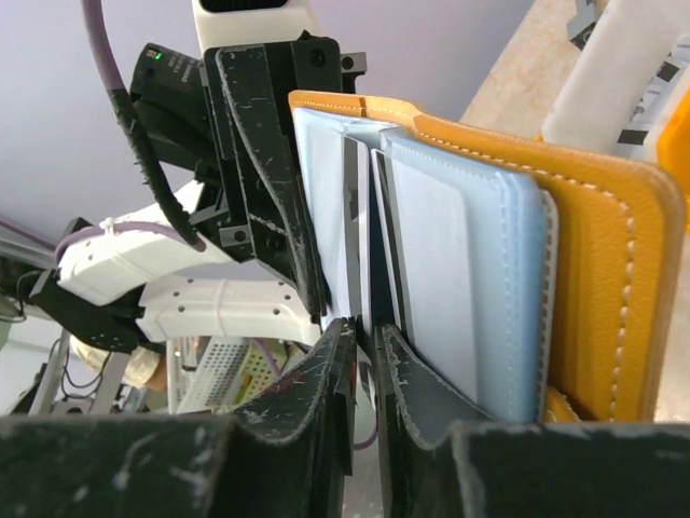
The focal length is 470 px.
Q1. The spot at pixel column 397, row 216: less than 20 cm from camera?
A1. Yes.

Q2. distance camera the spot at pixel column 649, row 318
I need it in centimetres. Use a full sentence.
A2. From the lens, the spot at pixel column 649, row 318 is about 6.0 cm away.

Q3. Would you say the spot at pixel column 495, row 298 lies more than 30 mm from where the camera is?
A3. Yes.

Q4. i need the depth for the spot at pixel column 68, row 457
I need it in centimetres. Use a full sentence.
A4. The distance from the camera to the spot at pixel column 68, row 457 is 3.3 cm.

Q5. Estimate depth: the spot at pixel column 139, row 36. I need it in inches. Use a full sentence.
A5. The spot at pixel column 139, row 36 lies at roughly 24.4 in from the camera.

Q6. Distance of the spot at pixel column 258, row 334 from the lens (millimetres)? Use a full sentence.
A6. The depth of the spot at pixel column 258, row 334 is 507 mm.

